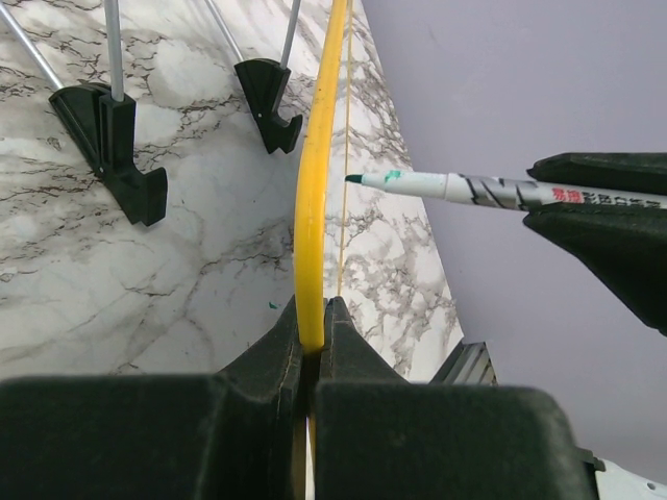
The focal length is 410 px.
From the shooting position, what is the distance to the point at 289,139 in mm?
320

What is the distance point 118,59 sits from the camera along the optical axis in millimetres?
177

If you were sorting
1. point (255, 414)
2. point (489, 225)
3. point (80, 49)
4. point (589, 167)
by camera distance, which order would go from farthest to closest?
point (489, 225) → point (80, 49) → point (589, 167) → point (255, 414)

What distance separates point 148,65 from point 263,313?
177 mm

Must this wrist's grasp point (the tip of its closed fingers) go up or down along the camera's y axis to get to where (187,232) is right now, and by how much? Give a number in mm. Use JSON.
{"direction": "up", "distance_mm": 32}

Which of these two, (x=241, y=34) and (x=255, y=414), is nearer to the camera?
(x=255, y=414)

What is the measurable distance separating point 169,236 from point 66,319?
7.2 cm

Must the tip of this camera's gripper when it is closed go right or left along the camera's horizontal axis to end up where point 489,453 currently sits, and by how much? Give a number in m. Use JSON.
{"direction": "right", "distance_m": 0.017}

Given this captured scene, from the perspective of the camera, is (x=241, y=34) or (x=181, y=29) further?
(x=241, y=34)

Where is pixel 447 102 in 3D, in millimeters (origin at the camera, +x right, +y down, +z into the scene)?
(168, -230, 614)

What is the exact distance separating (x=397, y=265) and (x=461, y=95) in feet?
0.974

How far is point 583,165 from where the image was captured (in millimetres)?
123

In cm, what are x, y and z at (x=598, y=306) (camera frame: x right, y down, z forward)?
(36.7, 7.2, 56.5)

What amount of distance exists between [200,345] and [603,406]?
610 mm

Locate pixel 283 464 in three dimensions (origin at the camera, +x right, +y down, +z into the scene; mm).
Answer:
(-8, 32, 61)

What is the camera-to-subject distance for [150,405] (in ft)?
0.103

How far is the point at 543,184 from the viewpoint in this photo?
129 millimetres

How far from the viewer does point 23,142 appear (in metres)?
0.186

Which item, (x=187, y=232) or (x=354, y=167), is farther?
(x=354, y=167)

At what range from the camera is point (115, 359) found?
0.197 meters

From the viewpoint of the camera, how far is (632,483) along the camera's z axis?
0.322 metres

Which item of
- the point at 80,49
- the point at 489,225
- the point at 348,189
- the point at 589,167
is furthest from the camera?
the point at 489,225

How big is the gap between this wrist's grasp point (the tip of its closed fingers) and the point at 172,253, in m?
0.127

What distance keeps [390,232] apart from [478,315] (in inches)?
10.37

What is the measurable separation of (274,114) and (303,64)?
0.134 metres

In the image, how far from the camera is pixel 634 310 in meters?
0.149

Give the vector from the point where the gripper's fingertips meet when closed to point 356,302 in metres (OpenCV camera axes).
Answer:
(0.026, 0.027, 0.242)
